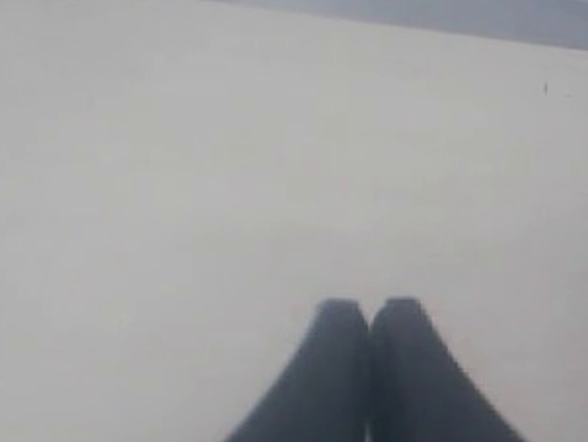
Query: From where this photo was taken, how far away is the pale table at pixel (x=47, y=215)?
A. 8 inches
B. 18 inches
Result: B
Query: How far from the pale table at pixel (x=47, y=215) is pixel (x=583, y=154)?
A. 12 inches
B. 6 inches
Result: A
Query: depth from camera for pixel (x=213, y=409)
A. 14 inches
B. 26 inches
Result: A
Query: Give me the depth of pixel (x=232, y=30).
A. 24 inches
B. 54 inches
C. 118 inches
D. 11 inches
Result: A
